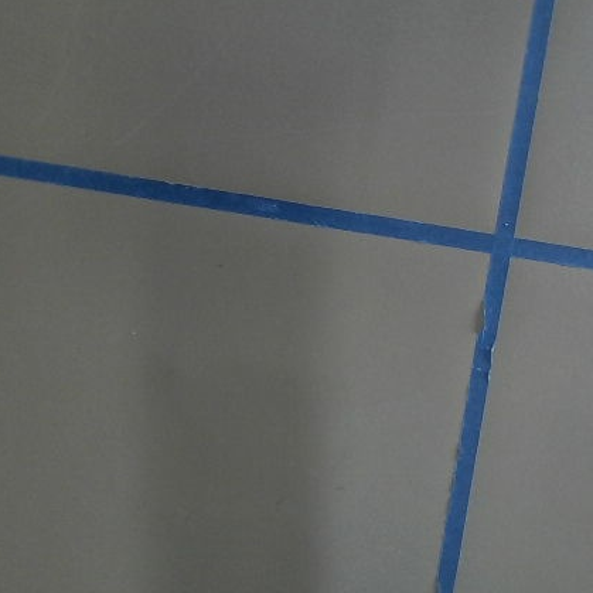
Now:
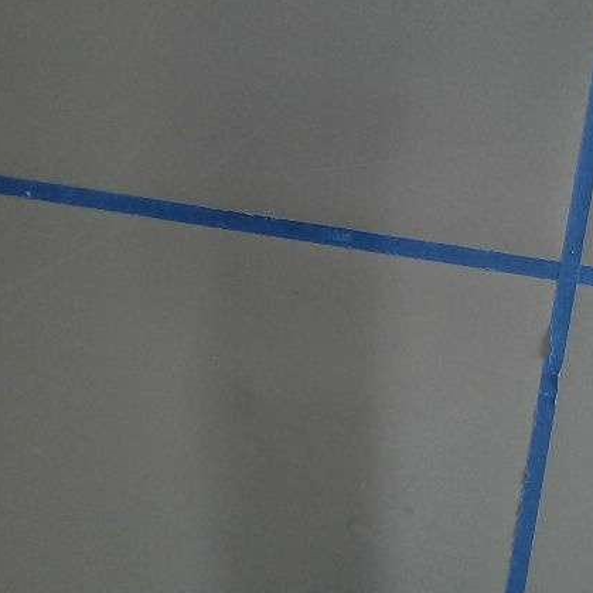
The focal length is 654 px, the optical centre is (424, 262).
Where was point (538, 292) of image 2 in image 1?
[471, 265]
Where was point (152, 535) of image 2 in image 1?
[69, 519]
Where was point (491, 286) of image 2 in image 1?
[424, 259]
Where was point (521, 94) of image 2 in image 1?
[454, 61]
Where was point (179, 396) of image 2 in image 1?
[96, 374]
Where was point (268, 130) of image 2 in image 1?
[189, 95]
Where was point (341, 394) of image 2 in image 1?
[268, 370]
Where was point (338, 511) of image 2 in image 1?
[266, 491]
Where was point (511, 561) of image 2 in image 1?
[444, 538]
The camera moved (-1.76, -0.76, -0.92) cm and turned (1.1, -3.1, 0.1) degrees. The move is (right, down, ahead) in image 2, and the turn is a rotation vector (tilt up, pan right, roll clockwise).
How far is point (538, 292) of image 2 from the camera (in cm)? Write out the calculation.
Match in image 1: (471, 265)
Lens distortion: small
Without the rotation = (471, 265) rotated by (-1.1, 3.1, -0.1) degrees = (507, 277)
Shift in x = 507 − 538 = -31 px
Pixels from centre = 507 − 424 = 83 px
Depth = (focal length × move right − pixels from centre × move ahead) ÷ shift = (654 × (-1.76) − 83 × (-0.92)) ÷ (-31) = (-1151.04 − (-76.36)) ÷ (-31) = -1074.68 ÷ (-31) = 34.7 cm
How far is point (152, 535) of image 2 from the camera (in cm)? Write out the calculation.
Match in image 1: (69, 519)
Lens distortion: small
Without the rotation = (69, 519) rotated by (-1.1, 3.1, -0.1) degrees = (112, 527)
Shift in x = 112 − 152 = -40 px
Pixels from centre = 112 − 424 = -312 px
Depth = (focal length × move right − pixels from centre × move ahead) ÷ shift = (654 × (-1.76) − (-312) × (-0.92)) ÷ (-40) = (-1151.04 − 287.04) ÷ (-40) = -1438.08 ÷ (-40) = 36.0 cm
